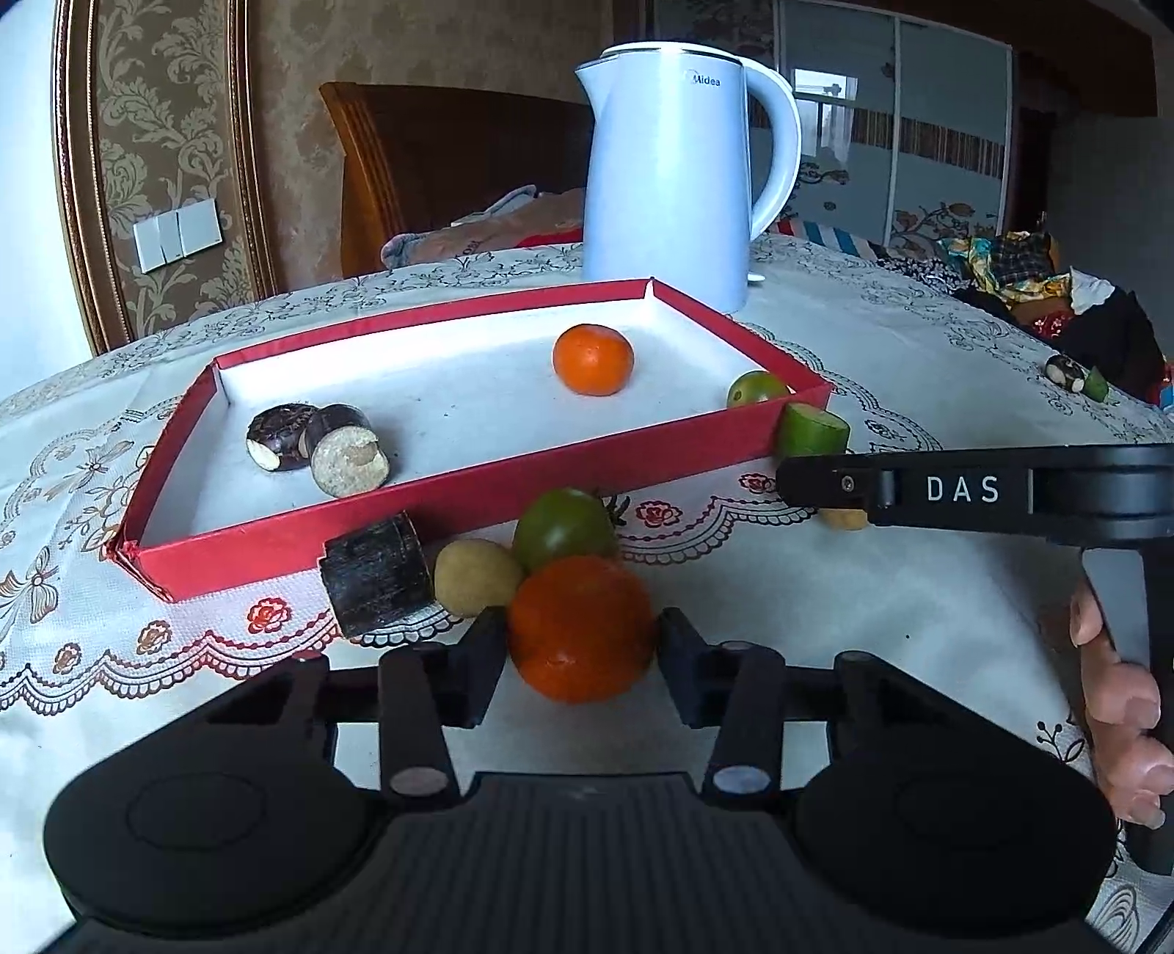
Q1. The orange at <580, 617> width? No need to be exact.
A1. roughly 38 millimetres

Q2. closer one? the white kettle / the orange at <580, 617>
A2. the orange

Q3. Please compute the straight-line distance between the white kettle at <670, 213> and the orange at <580, 617>. No need to be exact.
A3. roughly 365 millimetres

